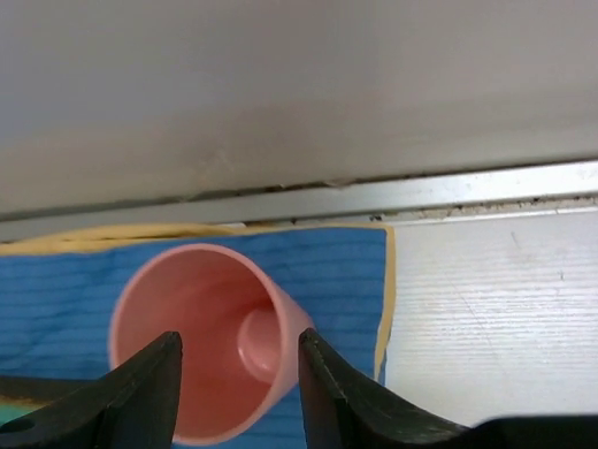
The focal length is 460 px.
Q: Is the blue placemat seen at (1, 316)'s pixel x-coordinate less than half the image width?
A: Yes.
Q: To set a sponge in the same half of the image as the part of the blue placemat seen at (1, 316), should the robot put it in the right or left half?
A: Left.
